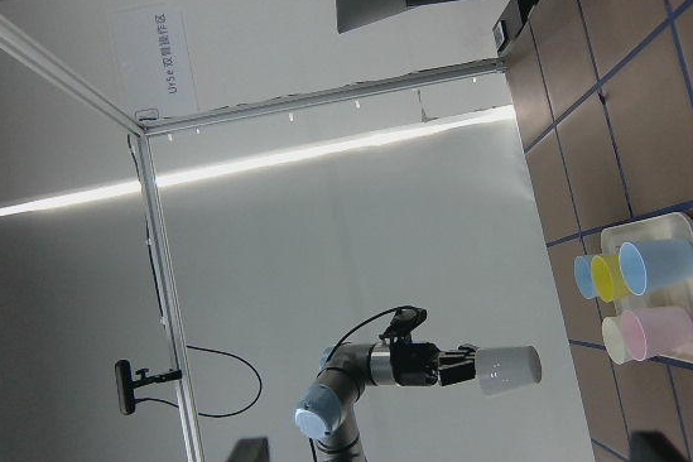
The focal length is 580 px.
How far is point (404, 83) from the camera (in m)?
1.461
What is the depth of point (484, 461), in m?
2.355
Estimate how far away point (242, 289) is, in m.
2.441
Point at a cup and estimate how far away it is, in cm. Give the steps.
Pixel: (654, 264)
Edge pixels: (656, 240), (660, 288)
Apparent size = sqrt((660 - 656)**2 + (288 - 240)**2) = 48 px
True size ~ 6.7 cm
Distance from the camera = focal length * true size / apparent size = 580 * 6.7 / 48 = 81.0 cm
